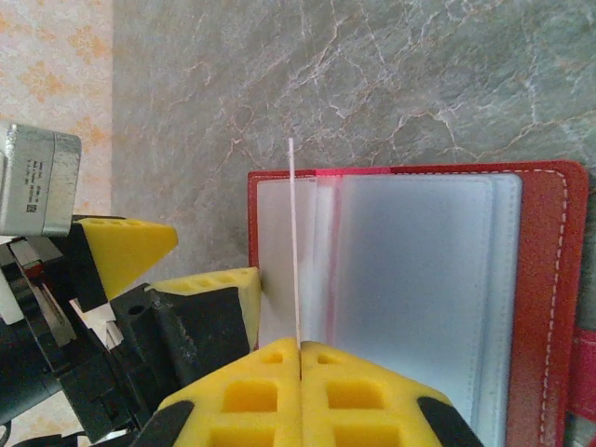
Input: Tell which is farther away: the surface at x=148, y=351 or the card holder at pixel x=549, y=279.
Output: I'd go with the surface at x=148, y=351.
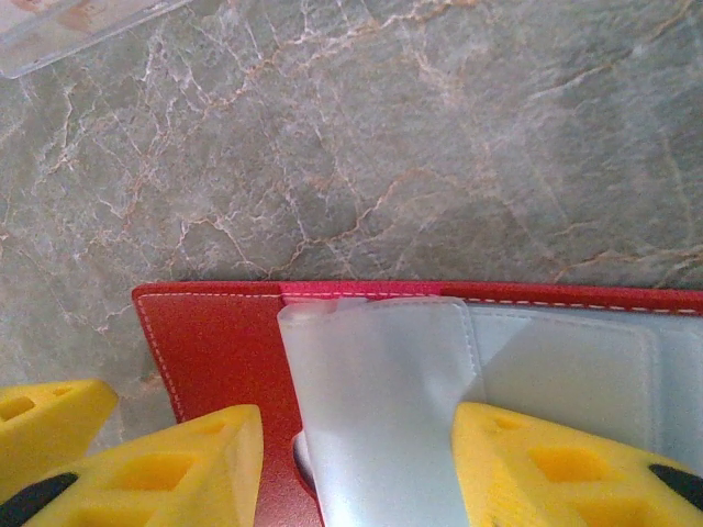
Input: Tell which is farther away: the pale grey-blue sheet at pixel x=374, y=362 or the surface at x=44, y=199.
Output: I'd go with the surface at x=44, y=199.
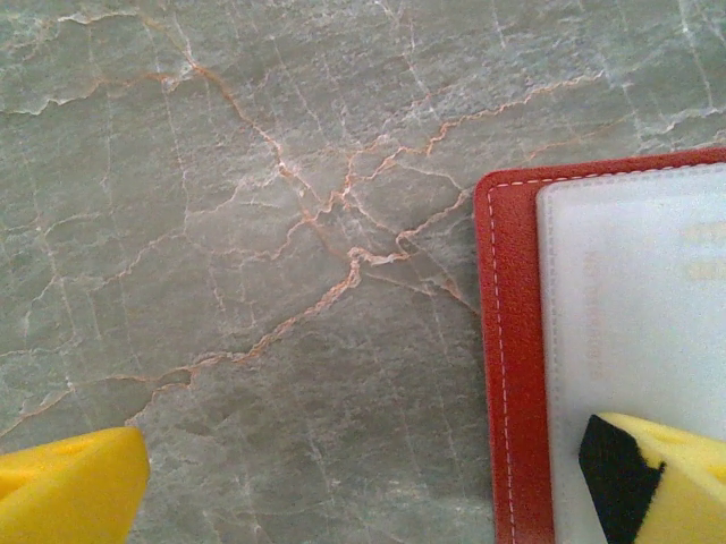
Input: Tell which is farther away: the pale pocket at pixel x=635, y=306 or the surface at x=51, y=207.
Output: I'd go with the surface at x=51, y=207.
